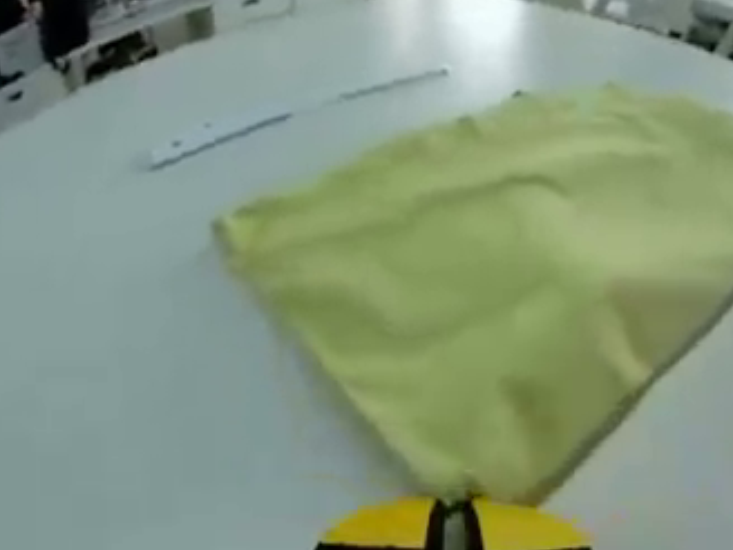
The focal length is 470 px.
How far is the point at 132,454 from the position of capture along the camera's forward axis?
0.516 feet

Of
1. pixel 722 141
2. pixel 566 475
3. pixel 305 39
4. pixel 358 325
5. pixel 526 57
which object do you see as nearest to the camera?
pixel 566 475

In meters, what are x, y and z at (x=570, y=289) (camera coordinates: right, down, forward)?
(0.084, 0.005, 0.183)

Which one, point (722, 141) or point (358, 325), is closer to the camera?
point (358, 325)

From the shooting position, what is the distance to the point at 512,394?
154 mm

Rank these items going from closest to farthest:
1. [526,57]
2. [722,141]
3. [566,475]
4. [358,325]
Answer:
1. [566,475]
2. [358,325]
3. [722,141]
4. [526,57]

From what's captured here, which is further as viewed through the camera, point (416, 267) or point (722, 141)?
point (722, 141)

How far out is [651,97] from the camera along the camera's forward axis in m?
0.333

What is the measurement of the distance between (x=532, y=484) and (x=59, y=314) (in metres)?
0.251

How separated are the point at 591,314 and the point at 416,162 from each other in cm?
14.7

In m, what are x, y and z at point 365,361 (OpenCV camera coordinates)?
(-0.001, 0.032, 0.175)

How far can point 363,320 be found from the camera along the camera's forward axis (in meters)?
0.190

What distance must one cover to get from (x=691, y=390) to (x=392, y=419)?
118 millimetres

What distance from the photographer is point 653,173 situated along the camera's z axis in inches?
9.84

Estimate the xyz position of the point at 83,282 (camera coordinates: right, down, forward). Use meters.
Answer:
(-0.169, 0.002, 0.246)

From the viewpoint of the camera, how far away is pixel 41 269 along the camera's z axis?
0.877ft

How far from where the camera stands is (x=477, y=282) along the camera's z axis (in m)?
0.195

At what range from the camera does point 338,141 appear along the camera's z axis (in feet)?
1.071

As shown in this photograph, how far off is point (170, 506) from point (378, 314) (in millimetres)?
110

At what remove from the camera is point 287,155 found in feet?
1.053

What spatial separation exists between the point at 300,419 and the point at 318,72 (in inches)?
16.00

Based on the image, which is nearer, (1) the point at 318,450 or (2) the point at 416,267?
(1) the point at 318,450

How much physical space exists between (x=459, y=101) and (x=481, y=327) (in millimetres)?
245
